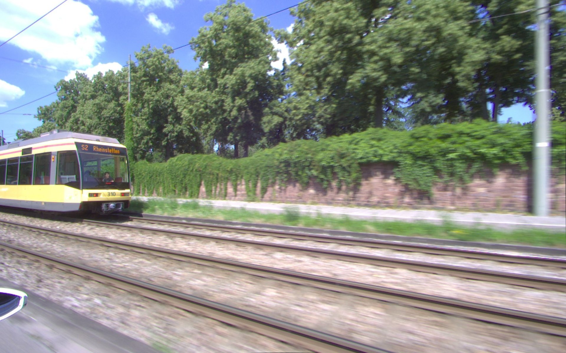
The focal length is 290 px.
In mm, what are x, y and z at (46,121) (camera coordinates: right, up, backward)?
(-42762, 10471, -52206)

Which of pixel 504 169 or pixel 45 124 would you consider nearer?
pixel 504 169

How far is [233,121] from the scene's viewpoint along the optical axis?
2230 cm

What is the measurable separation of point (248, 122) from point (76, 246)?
1563cm

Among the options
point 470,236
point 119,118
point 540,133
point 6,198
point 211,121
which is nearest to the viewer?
point 470,236

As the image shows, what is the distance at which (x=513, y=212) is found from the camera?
10408 millimetres

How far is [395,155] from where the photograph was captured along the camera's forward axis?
1216cm

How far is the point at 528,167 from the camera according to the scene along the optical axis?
10.3m

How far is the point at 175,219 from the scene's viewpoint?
11.6 m

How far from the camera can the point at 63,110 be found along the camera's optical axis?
4528 cm

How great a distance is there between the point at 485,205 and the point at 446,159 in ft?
7.10

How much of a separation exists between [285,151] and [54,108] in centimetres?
4766

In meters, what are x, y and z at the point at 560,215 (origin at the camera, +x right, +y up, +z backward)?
(9.33, -1.09, -9.74)

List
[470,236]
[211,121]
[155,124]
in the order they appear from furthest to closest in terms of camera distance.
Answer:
[155,124] > [211,121] > [470,236]

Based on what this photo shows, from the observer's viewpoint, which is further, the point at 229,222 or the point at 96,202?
the point at 96,202

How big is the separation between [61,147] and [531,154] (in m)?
17.3

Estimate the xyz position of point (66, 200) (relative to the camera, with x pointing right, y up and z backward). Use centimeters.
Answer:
(-810, -66, -1082)

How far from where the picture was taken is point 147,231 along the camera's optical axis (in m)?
8.74

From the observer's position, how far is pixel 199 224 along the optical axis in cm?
989

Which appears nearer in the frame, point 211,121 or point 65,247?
point 65,247

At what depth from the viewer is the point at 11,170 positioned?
553 inches

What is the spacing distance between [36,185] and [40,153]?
132 centimetres

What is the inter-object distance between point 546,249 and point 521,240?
0.50 meters
